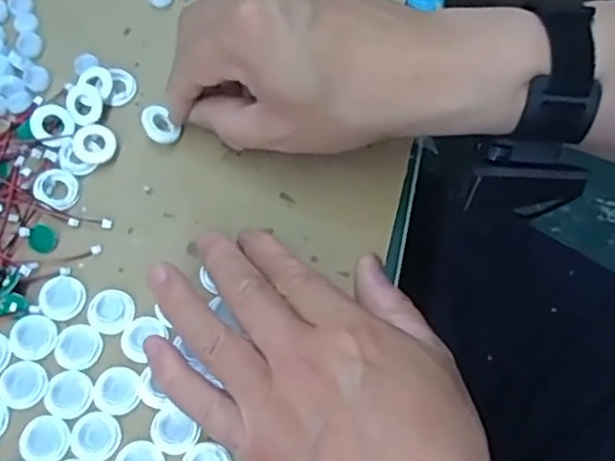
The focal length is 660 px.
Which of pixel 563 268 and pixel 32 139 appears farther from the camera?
pixel 563 268

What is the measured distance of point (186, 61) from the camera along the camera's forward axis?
0.33 metres

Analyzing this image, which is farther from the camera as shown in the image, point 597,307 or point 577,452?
point 597,307

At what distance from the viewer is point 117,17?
41.2 centimetres

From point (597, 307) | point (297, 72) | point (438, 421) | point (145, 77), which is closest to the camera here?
point (438, 421)

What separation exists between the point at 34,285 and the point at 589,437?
0.36 m

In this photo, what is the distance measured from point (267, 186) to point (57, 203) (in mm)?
112

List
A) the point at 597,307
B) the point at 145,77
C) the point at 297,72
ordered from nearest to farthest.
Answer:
the point at 297,72, the point at 145,77, the point at 597,307

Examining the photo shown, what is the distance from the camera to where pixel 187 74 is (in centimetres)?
32.9

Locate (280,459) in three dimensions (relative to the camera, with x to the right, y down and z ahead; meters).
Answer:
(-0.011, 0.097, 0.276)

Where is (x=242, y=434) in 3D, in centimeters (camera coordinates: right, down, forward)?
(-2.8, 8.7, 27.8)

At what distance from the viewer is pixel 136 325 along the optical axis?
32.8 cm

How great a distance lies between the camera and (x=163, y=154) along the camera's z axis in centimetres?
37.2

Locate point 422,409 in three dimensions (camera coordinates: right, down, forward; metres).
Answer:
(0.048, 0.075, 0.274)

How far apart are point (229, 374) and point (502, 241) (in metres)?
0.33

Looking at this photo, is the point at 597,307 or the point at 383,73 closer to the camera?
the point at 383,73

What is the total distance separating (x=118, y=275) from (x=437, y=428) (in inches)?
6.99

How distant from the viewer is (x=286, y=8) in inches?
11.81

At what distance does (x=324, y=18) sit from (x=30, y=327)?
20.5 centimetres

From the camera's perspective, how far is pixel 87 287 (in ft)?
1.11

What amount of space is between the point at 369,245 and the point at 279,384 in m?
0.10

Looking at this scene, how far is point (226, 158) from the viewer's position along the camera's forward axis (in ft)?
1.22

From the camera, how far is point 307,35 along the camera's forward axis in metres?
0.30
